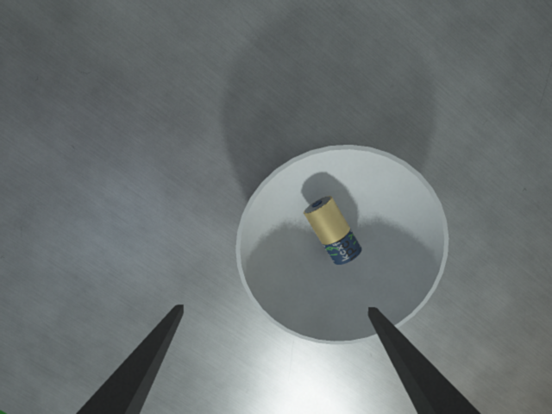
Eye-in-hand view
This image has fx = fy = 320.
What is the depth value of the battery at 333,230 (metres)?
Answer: About 0.241 metres.
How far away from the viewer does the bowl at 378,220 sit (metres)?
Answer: About 0.265 metres.
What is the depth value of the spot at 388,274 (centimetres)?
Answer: About 26.2 centimetres.
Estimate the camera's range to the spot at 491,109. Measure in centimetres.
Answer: About 24.9 centimetres.
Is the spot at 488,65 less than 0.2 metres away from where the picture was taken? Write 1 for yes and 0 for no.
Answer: 0
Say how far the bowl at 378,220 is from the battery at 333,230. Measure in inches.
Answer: About 1.9 inches.
